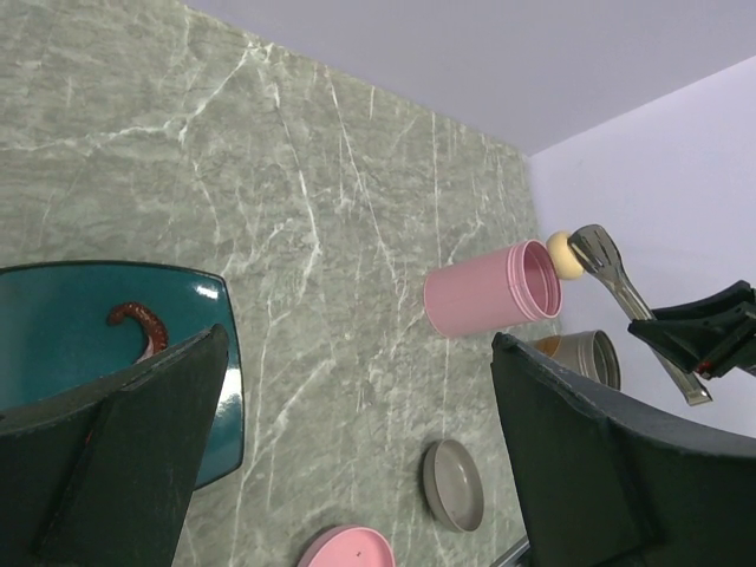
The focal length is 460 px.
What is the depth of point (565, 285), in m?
1.022
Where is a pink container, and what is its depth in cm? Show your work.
Pixel: (502, 288)
Endpoints: (480, 257), (502, 327)
Size in the image = sqrt((502 - 480)^2 + (327 - 257)^2) = 73 px
True size: about 9.6 cm
Depth = focal length * true size / size in the image = 460 * 9.6 / 73 = 60.5 cm
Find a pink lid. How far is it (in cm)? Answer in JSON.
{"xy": [345, 546], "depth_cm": 45.4}
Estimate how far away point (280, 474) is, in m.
0.439
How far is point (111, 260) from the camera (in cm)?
37.6
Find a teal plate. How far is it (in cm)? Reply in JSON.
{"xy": [59, 343], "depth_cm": 32.6}
